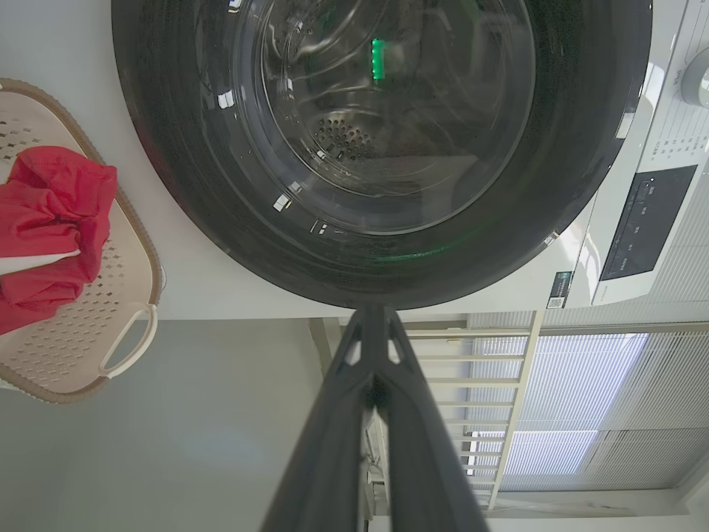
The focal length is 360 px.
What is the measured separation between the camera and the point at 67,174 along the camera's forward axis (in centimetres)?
33.6

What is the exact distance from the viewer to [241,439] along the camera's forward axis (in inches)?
39.15

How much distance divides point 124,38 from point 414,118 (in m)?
0.280

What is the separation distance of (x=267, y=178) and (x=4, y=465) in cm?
44.6

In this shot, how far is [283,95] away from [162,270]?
29.4cm

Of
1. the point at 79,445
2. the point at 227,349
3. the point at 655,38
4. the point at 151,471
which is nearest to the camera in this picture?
the point at 655,38

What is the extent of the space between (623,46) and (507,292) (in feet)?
0.988

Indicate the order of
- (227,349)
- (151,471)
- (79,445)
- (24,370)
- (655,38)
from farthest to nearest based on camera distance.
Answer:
(227,349), (151,471), (79,445), (24,370), (655,38)

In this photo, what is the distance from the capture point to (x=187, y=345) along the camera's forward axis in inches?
30.55

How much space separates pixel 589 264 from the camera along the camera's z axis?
0.451 m

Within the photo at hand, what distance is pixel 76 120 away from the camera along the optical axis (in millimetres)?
394

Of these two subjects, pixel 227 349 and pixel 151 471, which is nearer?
pixel 151 471

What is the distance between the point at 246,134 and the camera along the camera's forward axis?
38.1 cm

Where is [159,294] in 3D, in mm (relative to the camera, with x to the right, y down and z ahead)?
(-257, 38, 487)

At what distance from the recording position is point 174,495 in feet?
2.327

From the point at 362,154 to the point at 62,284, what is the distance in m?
0.341

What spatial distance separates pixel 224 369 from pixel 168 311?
414 millimetres

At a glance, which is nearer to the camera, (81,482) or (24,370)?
(24,370)

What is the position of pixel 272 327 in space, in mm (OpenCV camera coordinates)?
(-277, 212, 1248)

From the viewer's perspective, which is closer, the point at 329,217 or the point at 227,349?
the point at 329,217

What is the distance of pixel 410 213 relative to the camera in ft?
1.369

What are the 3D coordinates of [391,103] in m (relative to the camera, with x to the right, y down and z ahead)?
(0.040, -0.174, 0.379)

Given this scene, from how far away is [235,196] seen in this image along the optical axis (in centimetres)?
39.1
